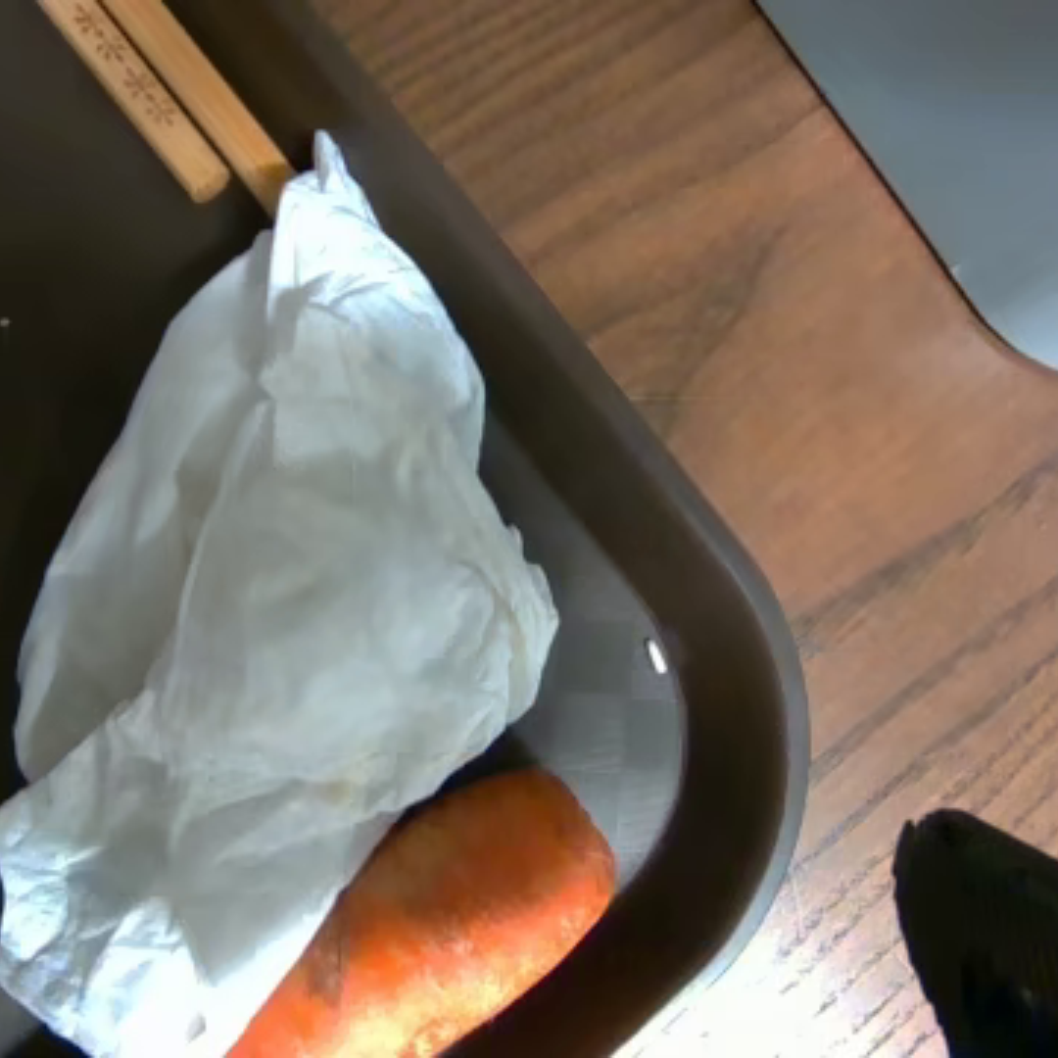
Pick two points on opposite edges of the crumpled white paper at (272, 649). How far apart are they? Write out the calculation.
Physical size: about 6.7 cm
Edge pixels: (83, 499), (440, 782)
Size in pixels = sqrt((440 - 83)^2 + (782 - 499)^2) = 456 px
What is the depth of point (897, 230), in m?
0.175
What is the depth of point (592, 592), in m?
0.160
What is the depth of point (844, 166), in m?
0.175
